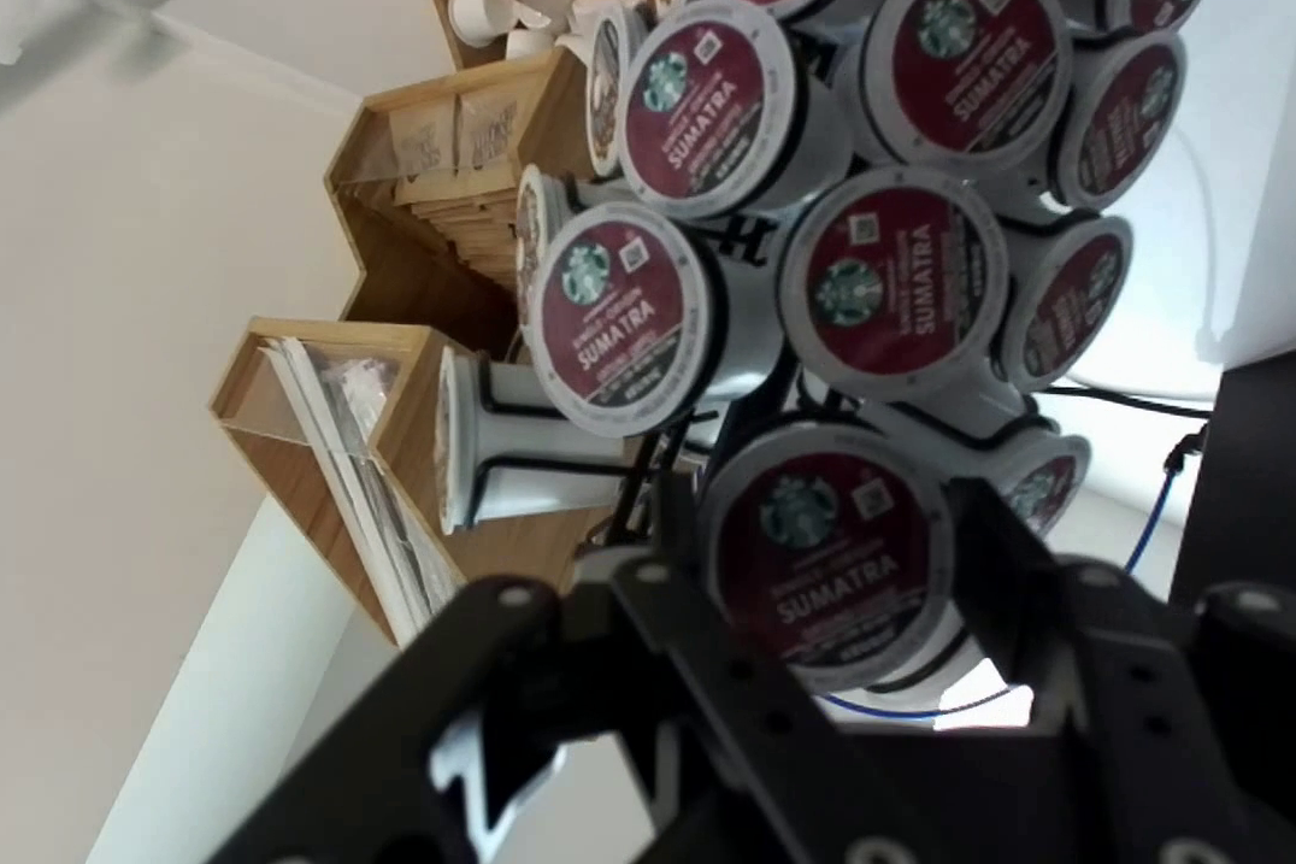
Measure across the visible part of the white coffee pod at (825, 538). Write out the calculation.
Physical size ≈ 4.7 cm
Edge pixels: (732, 456), (932, 632)
Size in the image = √((932 - 732)² + (632 - 456)²) = 266 px
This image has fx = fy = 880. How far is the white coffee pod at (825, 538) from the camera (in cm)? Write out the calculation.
Depth = focal length × physical size / size in the image = 880 × 4.7 / 266 = 15.5 cm
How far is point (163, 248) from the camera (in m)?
0.550
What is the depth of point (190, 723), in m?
0.543
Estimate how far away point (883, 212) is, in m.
0.168
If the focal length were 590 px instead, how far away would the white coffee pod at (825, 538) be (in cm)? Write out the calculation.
Depth = focal length × physical size / size in the image = 590 × 4.7 / 266 = 10.4 cm
